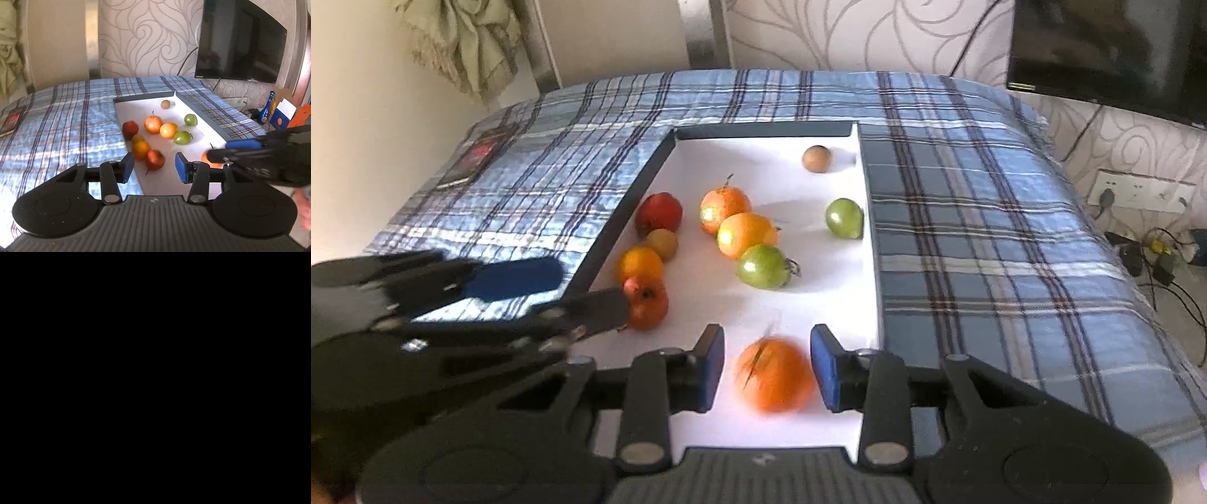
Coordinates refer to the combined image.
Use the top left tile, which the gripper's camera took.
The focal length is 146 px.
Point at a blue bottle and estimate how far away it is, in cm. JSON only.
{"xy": [266, 112], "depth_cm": 97.6}
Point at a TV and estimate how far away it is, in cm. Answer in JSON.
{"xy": [241, 43], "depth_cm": 63.6}
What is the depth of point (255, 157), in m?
0.11
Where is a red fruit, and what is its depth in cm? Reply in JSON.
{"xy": [155, 160], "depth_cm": 20.5}
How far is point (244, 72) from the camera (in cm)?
77.3
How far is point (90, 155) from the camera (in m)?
0.24
